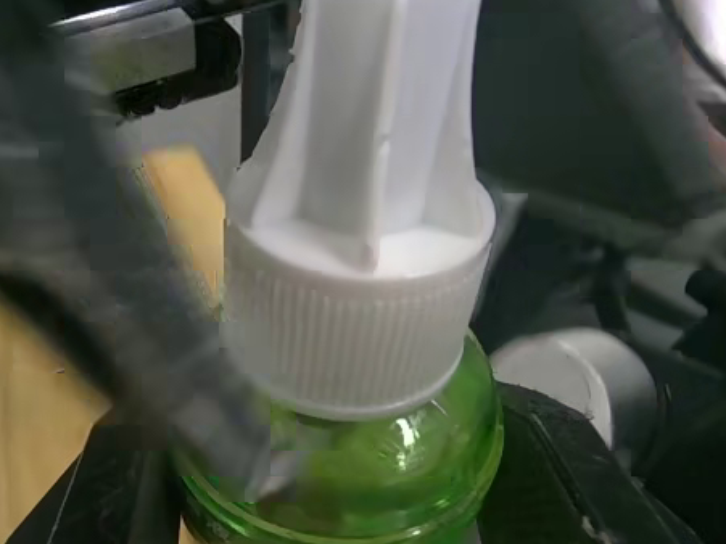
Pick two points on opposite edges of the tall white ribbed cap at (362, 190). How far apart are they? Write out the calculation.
True span ≈ 2.3 cm
Opposite edges: (229, 190), (483, 190)
Apparent span = 483 - 229 = 254 px
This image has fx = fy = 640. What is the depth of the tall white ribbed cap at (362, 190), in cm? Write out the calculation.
Depth = focal length × true span / apparent span = 640 × 2.3 / 254 = 5.8 cm
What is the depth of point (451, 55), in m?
0.05
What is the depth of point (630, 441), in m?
0.32
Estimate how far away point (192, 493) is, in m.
0.07
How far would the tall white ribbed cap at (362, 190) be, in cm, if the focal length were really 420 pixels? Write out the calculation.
Depth = focal length × true span / apparent span = 420 × 2.3 / 254 = 3.8 cm
